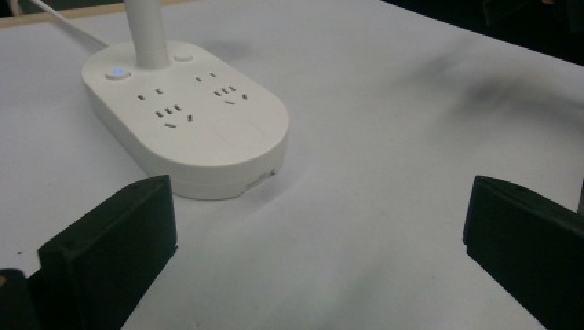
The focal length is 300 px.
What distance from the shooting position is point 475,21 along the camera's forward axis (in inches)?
20.49

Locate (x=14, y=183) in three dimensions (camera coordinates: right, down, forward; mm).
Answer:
(-164, 11, 175)

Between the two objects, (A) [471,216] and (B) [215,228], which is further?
(B) [215,228]

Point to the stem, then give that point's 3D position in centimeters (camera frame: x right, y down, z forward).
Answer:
(146, 32), at (-10.2, -9.3, 20.8)

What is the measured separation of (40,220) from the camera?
0.524 ft

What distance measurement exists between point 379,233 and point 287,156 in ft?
0.275

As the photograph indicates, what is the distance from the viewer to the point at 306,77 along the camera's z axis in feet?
1.015

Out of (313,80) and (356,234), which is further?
(313,80)

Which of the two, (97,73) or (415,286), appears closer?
(415,286)

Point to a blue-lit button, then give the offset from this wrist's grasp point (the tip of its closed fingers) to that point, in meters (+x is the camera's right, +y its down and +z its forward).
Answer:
(115, 70), offset (-0.139, -0.077, 0.103)

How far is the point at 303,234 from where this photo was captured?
0.174 m

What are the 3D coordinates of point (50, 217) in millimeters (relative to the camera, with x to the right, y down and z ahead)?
(-132, 29, 162)

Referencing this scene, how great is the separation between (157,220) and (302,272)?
9.8 centimetres

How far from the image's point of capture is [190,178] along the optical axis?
0.168 m

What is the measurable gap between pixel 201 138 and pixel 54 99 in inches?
5.97

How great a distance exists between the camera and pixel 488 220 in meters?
0.070

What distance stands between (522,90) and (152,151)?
40.7cm

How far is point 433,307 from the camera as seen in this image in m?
0.152

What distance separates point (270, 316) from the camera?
0.139 m
